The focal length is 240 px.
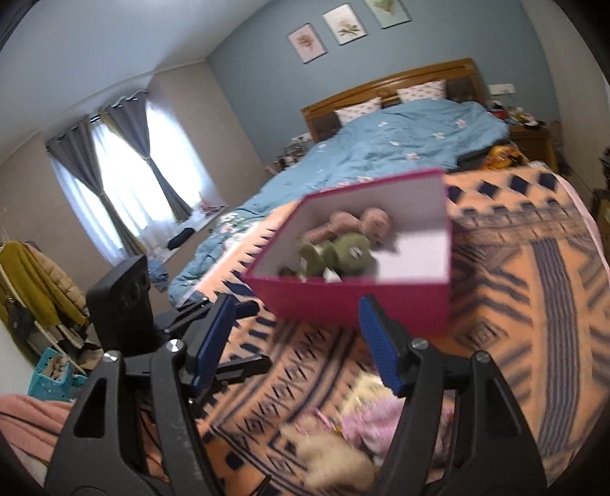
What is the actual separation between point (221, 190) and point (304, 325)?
8.109ft

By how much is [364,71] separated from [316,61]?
0.497m

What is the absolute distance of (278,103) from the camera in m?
2.331

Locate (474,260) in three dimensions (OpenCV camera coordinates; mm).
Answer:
(267, 31, 275)

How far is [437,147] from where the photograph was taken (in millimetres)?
976

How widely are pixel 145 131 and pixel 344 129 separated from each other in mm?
2173

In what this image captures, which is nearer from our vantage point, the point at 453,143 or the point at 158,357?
the point at 158,357

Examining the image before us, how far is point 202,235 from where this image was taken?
234.7 centimetres

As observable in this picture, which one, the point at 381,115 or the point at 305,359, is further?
the point at 381,115

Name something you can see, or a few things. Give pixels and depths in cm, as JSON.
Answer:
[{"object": "blue floral duvet", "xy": [400, 149], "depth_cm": 113.3}, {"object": "wooden headboard", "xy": [389, 88], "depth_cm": 160.4}]

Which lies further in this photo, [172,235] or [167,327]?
[172,235]

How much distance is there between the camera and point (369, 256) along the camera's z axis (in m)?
0.364

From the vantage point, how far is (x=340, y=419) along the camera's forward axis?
0.191m

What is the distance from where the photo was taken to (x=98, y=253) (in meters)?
1.631

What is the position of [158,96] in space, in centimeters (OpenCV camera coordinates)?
(-160.4, -165.9, 200.7)

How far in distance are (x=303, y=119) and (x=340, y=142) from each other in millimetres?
791

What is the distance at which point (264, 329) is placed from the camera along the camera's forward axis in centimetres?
38.8

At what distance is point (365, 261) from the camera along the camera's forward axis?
360 mm
